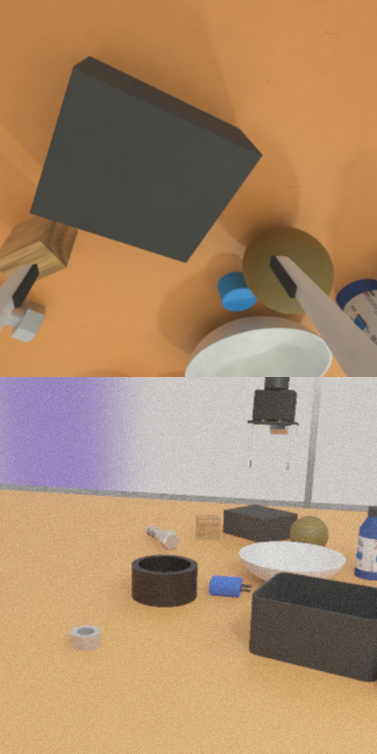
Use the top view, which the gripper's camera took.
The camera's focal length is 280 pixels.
In the end effector's own frame, reaching the box located at (139,163) takes a move of 8 millimetres left, 11 millimetres up and 84 millimetres forward.
The bowl is positioned to the gripper's right.
In the wrist camera frame, the gripper points at the bowl by going down.
